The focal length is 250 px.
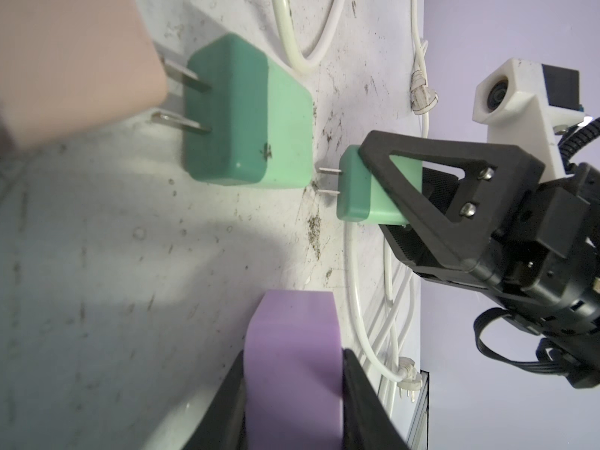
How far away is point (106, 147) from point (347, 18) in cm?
19.5

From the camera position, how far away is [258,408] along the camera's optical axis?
0.08 metres

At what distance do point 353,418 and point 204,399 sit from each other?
0.06 metres

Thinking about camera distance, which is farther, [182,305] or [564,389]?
[564,389]

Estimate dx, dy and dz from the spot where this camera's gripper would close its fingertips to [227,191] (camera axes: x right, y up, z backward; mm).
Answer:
(-28, 63, -10)

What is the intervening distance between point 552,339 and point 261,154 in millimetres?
197

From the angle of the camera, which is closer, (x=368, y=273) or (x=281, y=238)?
(x=281, y=238)

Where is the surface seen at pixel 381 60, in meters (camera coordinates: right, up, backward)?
(0.083, 0.156, -0.255)

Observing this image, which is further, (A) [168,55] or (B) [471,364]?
(B) [471,364]

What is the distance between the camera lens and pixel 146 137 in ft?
0.26

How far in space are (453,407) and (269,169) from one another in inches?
25.14

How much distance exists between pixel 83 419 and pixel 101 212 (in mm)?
53

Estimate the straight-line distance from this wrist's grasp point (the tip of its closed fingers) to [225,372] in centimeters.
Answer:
3.3

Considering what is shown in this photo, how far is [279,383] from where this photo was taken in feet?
0.26

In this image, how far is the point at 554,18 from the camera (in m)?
0.38

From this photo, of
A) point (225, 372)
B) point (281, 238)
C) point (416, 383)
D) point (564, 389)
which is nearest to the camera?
point (225, 372)

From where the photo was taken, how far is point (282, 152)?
91 millimetres

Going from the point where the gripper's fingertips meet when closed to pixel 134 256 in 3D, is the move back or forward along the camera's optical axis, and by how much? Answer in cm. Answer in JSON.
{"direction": "back", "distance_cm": 1.8}

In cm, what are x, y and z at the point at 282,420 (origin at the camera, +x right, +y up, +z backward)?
(-0.5, -5.7, -8.0)

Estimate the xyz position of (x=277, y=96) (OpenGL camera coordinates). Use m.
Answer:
(-0.008, 0.042, -0.087)

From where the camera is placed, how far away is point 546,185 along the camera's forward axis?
129mm

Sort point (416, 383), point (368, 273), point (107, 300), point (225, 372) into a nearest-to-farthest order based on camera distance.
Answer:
1. point (107, 300)
2. point (225, 372)
3. point (368, 273)
4. point (416, 383)

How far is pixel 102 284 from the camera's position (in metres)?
0.07

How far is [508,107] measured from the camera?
0.530 ft

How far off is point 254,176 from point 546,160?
0.16 meters

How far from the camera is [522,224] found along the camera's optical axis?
12.1 cm

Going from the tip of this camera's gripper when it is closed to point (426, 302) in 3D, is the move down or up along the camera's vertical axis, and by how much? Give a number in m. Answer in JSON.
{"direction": "down", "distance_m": 0.095}
